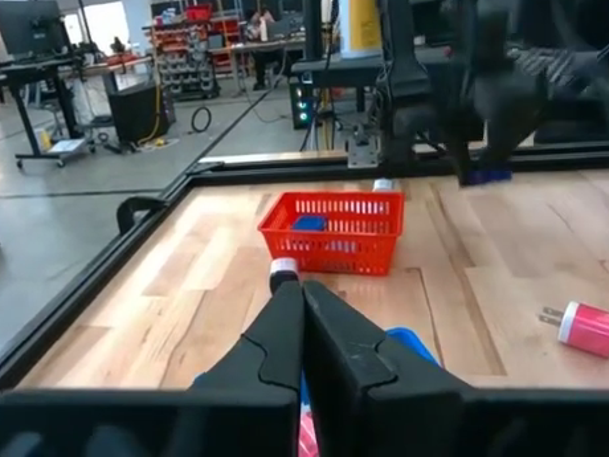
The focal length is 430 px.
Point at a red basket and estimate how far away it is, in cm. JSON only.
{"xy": [351, 249], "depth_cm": 44.8}
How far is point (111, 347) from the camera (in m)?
0.406
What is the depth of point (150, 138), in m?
4.290
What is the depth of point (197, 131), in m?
4.497
